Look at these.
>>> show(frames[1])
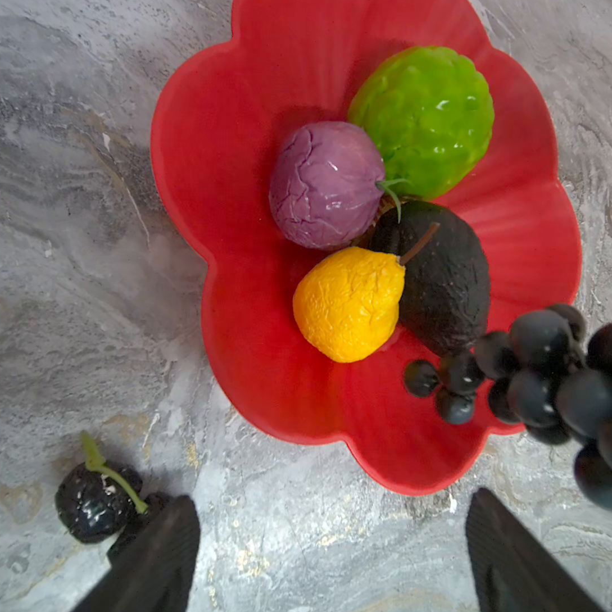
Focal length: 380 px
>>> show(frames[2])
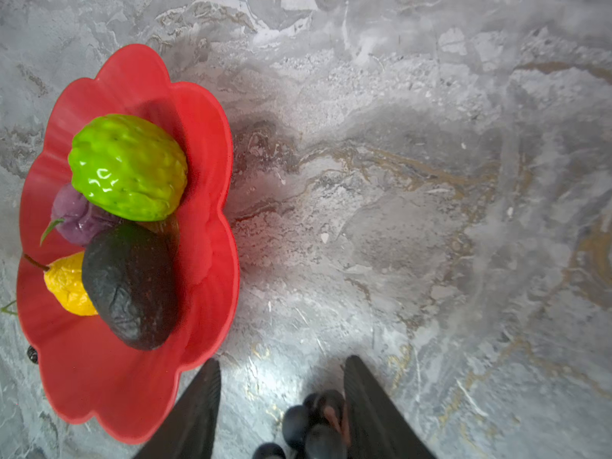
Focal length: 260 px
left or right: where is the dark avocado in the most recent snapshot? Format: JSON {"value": "left"}
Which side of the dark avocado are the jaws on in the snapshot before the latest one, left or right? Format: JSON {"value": "left"}
